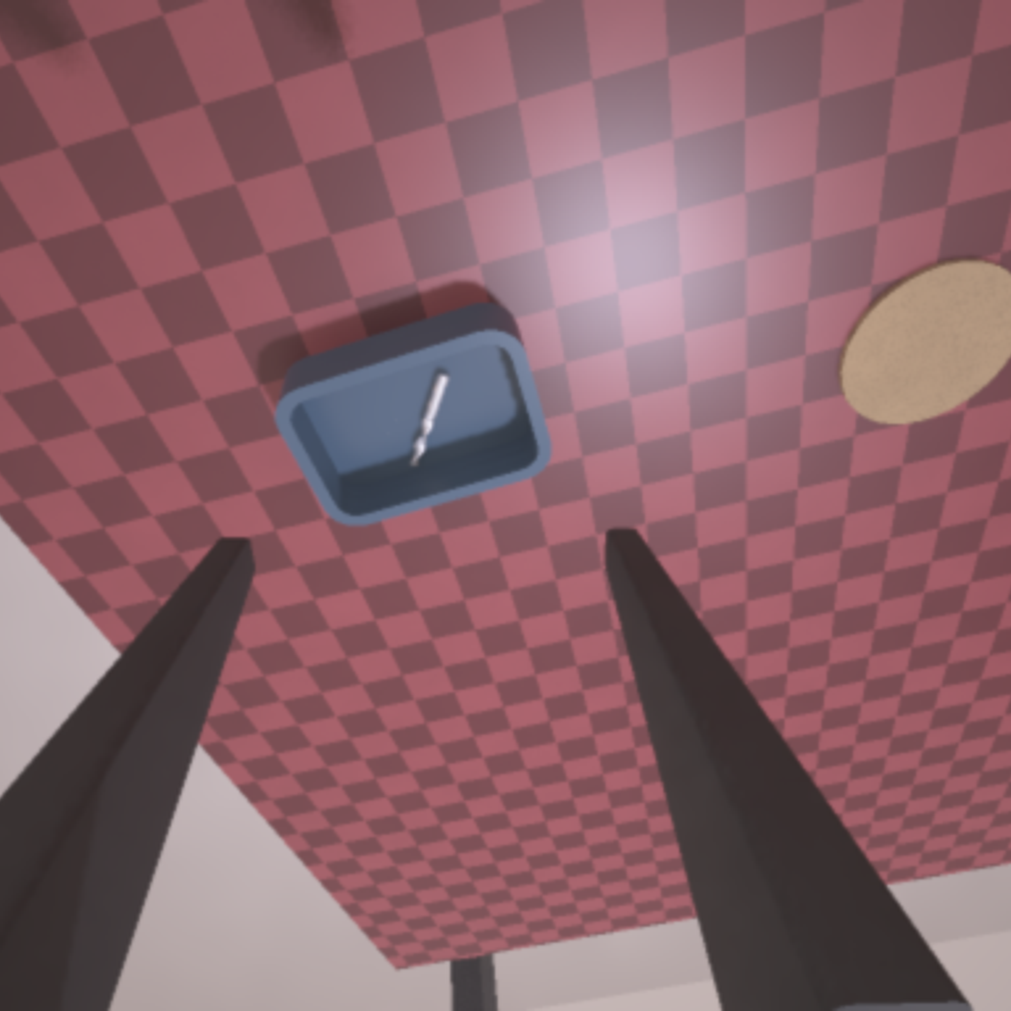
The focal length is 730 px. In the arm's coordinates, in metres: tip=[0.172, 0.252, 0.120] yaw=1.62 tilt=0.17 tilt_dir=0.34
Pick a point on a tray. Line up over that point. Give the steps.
Tray: pixel (388, 414)
Spot straight below the gripper: (417, 253)
Offset right in the picture ≈ -0.020 m
Offset up in the picture ≈ -0.087 m
Picture right, in the arm's axes = (cos(yaw), sin(yaw)) = (cos(1.62), sin(1.62)) = (-0.049, 0.999)
Picture up, in the arm's axes = (-sin(yaw), cos(yaw)) = (-0.999, -0.049)
Move = offset right · picture right + offset up · picture up = -0.020 · (-0.049, 0.999) + (-0.087) · (-0.999, -0.049) = (0.088, -0.016) m
Goal = tip + move = (0.172, 0.252) + (0.088, -0.016) = (0.260, 0.236) m
Length of the move = √(0.088² + (-0.016)²) = 0.089 m
Lined up already (within 0.02 m)? 0.089 ≥ 0.02, so no
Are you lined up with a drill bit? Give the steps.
Drill bit: pixel (430, 414)
Spot straight below the gripper: (417, 253)
Offset right in the picture ≈ 0.003 m
Offset up in the picture ≈ -0.085 m
Picture right, in the arm's axes = (cos(yaw), sin(yaw)) = (cos(1.62), sin(1.62)) = (-0.049, 0.999)
Picture up, in the arm's axes = (-sin(yaw), cos(yaw)) = (-0.999, -0.049)
Move = offset right · picture right + offset up · picture up = 0.003 · (-0.049, 0.999) + (-0.085) · (-0.999, -0.049) = (0.085, 0.007) m
Goal = tip + move = (0.172, 0.252) + (0.085, 0.007) = (0.257, 0.259) m
Length of the move = √(0.085² + 0.007²) = 0.085 m
Lined up (within 0.02 m)? 0.085 ≥ 0.02, so no
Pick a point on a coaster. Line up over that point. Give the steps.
Coaster: pixel (933, 340)
Spot straight below the gripper: (417, 253)
Offset right in the picture ≈ 0.275 m
Offset up in the picture ≈ -0.057 m
Picture right, in the arm's axes = (cos(yaw), sin(yaw)) = (cos(1.62), sin(1.62)) = (-0.049, 0.999)
Picture up, in the arm's axes = (-sin(yaw), cos(yaw)) = (-0.999, -0.049)
Move = offset right · picture right + offset up · picture up = 0.275 · (-0.049, 0.999) + (-0.057) · (-0.999, -0.049) = (0.043, 0.278) m
Goal = tip + move = (0.172, 0.252) + (0.043, 0.278) = (0.215, 0.530) m
Length of the move = √(0.043² + 0.278²) = 0.281 m
Lined up already (within 0.02 m)? 0.281 ≥ 0.02, so no
